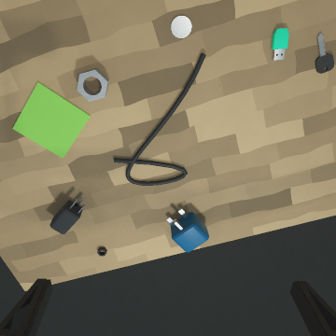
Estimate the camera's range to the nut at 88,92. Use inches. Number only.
13.7
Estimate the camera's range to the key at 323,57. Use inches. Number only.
14.0
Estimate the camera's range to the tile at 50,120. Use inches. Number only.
14.5
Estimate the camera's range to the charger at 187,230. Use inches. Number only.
16.5
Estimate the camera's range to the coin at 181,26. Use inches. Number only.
13.1
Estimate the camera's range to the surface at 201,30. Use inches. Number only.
13.3
